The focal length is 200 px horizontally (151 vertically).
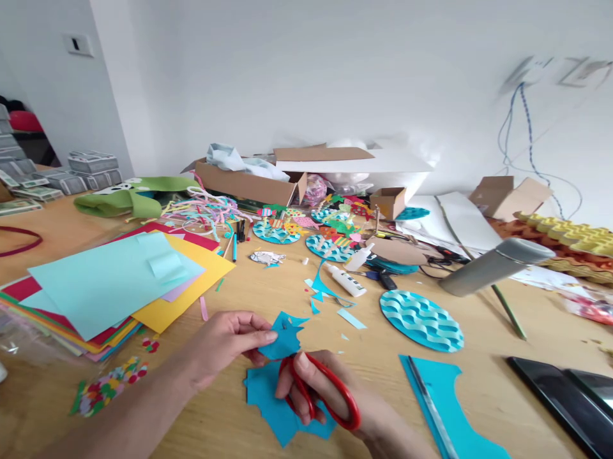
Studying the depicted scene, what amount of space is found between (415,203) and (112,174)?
127.4 cm

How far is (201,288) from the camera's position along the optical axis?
34.0 centimetres

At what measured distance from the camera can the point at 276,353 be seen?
223mm

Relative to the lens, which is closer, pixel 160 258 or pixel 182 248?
pixel 160 258

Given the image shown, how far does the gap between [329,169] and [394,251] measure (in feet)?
1.282

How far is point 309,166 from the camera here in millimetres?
699

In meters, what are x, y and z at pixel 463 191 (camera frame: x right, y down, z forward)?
(0.716, -0.246, 1.172)

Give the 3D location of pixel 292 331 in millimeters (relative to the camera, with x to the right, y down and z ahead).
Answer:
(-18, 161, 242)

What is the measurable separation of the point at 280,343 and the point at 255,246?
1.047 feet

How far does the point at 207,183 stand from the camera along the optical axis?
57.3cm

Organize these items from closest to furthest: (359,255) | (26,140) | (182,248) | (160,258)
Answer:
(160,258)
(182,248)
(359,255)
(26,140)

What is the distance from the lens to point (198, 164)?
537 mm

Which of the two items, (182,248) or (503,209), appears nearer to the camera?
(182,248)

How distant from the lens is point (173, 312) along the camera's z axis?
0.935 ft

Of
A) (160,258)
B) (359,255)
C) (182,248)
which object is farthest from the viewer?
(359,255)

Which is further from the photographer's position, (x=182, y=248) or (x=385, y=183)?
(x=385, y=183)

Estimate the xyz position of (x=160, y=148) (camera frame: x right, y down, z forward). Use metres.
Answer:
(-0.869, -0.653, 1.019)

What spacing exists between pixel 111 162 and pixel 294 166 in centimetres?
63.1

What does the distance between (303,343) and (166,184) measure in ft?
1.989

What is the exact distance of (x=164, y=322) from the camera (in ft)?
0.885

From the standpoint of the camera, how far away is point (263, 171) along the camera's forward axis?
57.2cm

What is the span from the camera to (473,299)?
0.598 meters

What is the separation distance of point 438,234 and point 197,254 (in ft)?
2.786
